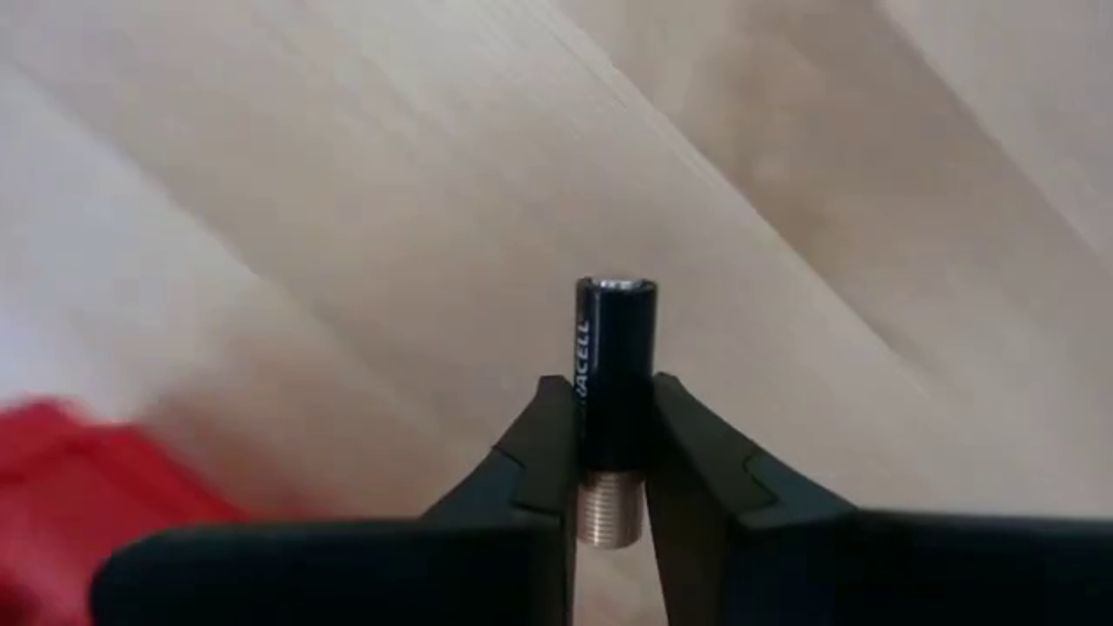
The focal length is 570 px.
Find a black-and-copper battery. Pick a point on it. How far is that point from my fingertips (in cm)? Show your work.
Where the fingertips would meet: at (609, 408), depth ~ 10.9 cm
Black-and-copper battery: at (616, 301), depth ~ 9.0 cm
Ahead = object depth - fingertip depth = 9.0 - 10.9 = -1.9 cm
Right of the fingertips ~ -0.1 cm
Down from the fingertips ~ -2.0 cm
Straight-line distance = sqrt(ahead**2 + right**2 + down**2) = sqrt((-1.9)**2 + (-0.1)**2 + (-2.0)**2) = 2.8 cm
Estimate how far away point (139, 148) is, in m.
0.130
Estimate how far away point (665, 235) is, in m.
0.133
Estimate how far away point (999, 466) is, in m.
0.147
